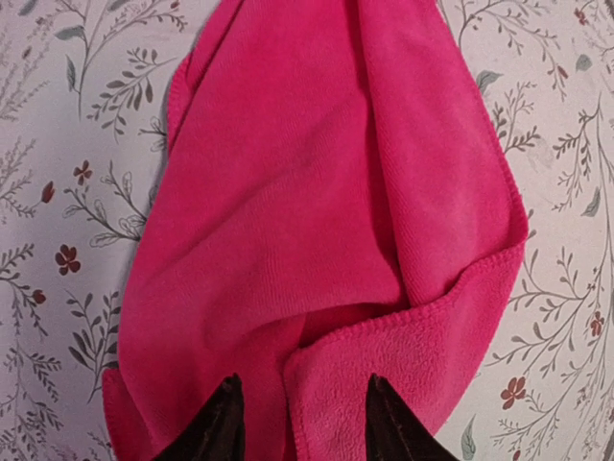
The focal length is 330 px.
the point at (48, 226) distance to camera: 138mm
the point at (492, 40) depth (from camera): 154mm
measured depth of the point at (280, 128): 141mm
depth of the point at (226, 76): 133mm
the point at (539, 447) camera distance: 138mm
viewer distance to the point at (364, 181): 142mm
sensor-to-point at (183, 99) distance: 136mm
